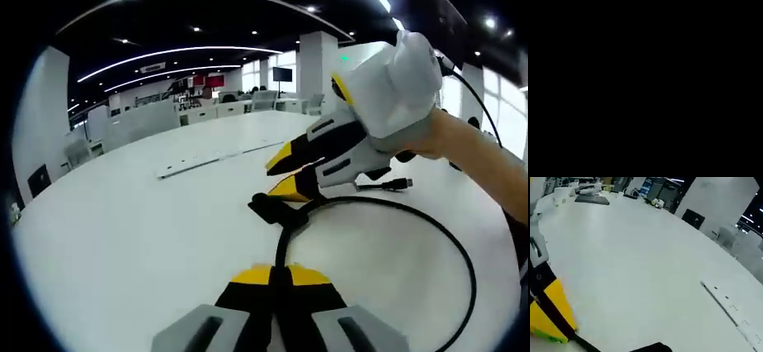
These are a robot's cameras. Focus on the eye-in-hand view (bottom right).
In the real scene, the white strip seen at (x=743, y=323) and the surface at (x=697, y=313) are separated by 0.12 m, point to point.
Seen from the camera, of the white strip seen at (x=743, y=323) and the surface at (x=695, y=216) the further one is the surface at (x=695, y=216).
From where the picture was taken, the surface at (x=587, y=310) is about 0.13 m away.
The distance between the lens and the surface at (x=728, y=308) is 0.22 m.
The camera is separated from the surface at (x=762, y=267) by 0.64 m.
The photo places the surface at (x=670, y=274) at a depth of 0.26 m.
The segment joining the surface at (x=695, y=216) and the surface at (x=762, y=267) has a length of 1.98 m.
